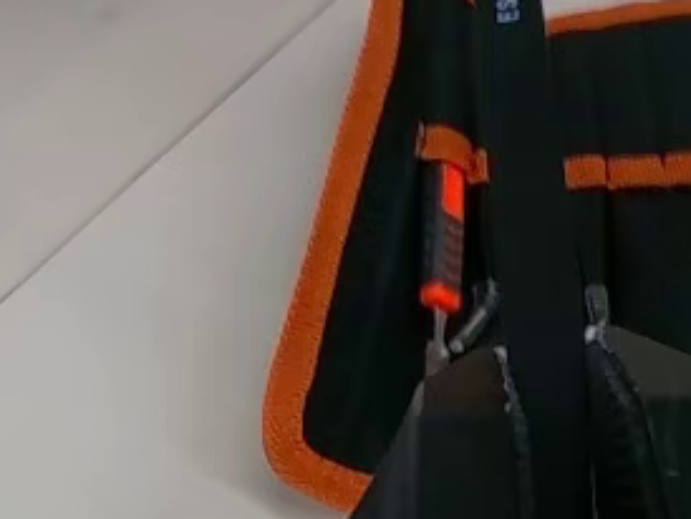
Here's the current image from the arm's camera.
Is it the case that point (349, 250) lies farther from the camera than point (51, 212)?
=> No
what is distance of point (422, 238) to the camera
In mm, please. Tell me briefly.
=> Approximately 239 mm.
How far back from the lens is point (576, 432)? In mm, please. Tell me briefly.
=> Somewhere near 87 mm.
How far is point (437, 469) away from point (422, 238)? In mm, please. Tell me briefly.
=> Roughly 171 mm in a straight line.
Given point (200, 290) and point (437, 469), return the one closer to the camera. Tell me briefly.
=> Point (437, 469), it seems.
